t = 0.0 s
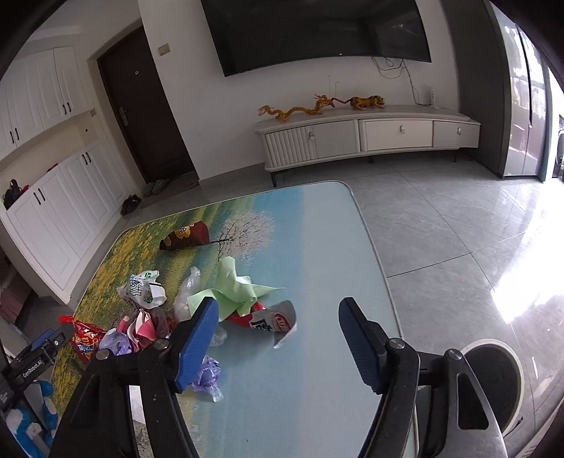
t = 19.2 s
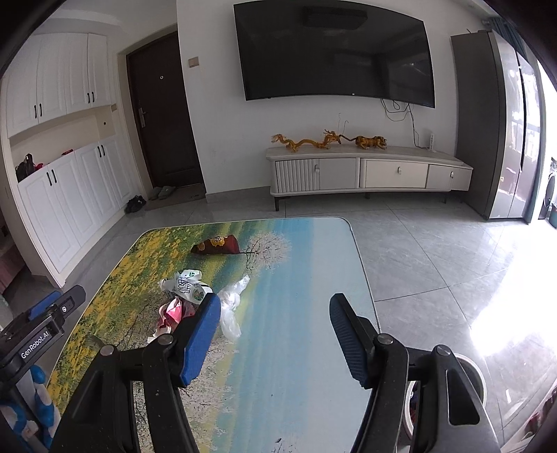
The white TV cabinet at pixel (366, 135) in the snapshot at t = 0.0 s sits 1.191 metres from the camera.
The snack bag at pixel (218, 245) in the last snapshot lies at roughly 0.423 metres from the camera.
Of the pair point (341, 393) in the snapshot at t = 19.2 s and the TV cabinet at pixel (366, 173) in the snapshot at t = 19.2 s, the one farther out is the TV cabinet at pixel (366, 173) in the snapshot at t = 19.2 s.
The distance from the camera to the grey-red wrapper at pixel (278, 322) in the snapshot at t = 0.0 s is 0.187 metres.
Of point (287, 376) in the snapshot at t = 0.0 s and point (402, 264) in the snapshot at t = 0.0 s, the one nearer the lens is point (287, 376) in the snapshot at t = 0.0 s.
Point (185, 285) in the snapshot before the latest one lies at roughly 0.240 metres from the camera.
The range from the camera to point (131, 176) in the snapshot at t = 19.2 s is 2.082 metres.
